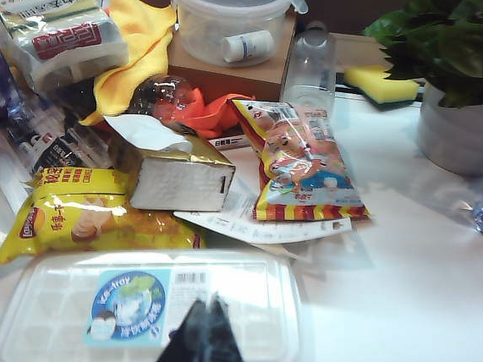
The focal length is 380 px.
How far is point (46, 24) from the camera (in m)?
0.425
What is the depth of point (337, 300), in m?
0.380
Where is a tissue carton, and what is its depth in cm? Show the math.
Pixel: (180, 180)
Endpoints: (126, 172), (233, 173)
Apparent size = √((233 - 126)² + (173 - 172)²) = 107 px
True size ≈ 10.7 cm
Depth = focal length × true size / apparent size = 380 × 10.7 / 107 = 38.0 cm
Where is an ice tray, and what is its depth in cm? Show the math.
Pixel: (45, 323)
Endpoints: (8, 305), (299, 305)
Apparent size = 299 - 8 = 291 px
True size ≈ 25.5 cm
Depth = focal length × true size / apparent size = 380 × 25.5 / 291 = 33.3 cm
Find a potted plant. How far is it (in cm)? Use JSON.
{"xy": [445, 40], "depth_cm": 34.4}
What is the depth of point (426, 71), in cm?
38.2
